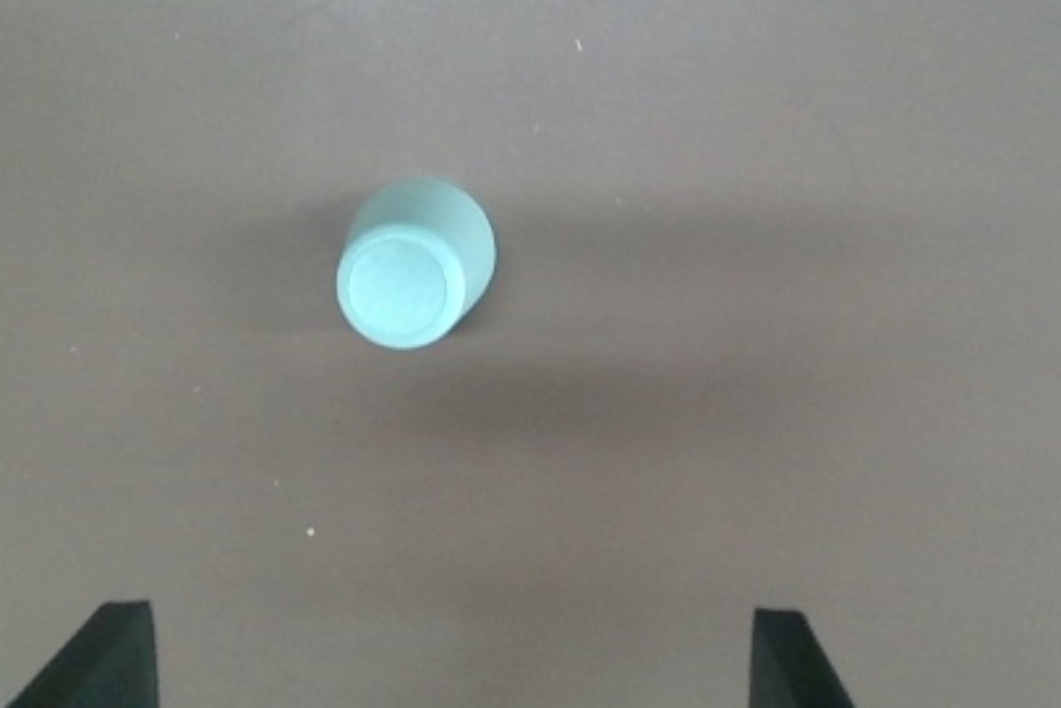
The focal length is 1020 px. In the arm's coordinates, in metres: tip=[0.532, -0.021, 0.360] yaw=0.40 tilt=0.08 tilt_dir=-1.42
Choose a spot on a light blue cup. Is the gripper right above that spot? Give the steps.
Light blue cup: at (416, 262)
Going straight down, the gripper lands at: (516, 247)
Offset right in the picture ≈ -0.040 m
Offset up in the picture ≈ 0.010 m
Picture right, in the arm's axes = (cos(yaw), sin(yaw)) = (cos(0.40), sin(0.40)) = (0.921, 0.389)
Picture up, in the arm's axes = (-sin(yaw), cos(yaw)) = (-0.389, 0.921)
Move = offset right * picture right + offset up * picture up = -0.040 * (0.921, 0.389) + 0.010 * (-0.389, 0.921) = (-0.041, -0.006) m
Goal = tip + move = (0.532, -0.021) + (-0.041, -0.006) = (0.491, -0.027) m
Distance to move = sqrt((-0.041)^2 + (-0.006)^2) = 0.041 m
Lined up (within 0.02 m)? 0.041 >= 0.02, so no
